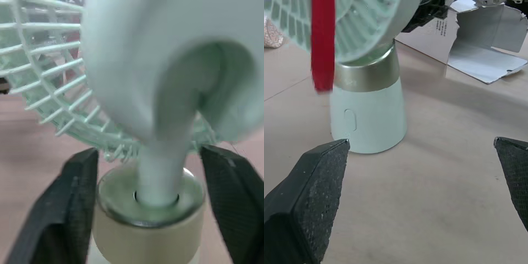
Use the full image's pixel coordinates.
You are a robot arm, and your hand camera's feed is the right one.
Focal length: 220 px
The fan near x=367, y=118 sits 20 cm from the camera.
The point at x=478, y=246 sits 15 cm from the camera.
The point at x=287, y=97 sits 29 cm from the camera.
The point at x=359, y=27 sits 13 cm from the camera.
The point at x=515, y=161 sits 8 cm from the camera.
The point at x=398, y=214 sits 17 cm from the camera.
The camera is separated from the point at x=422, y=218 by 17 cm.
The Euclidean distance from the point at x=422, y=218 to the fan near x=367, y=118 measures 10 cm.
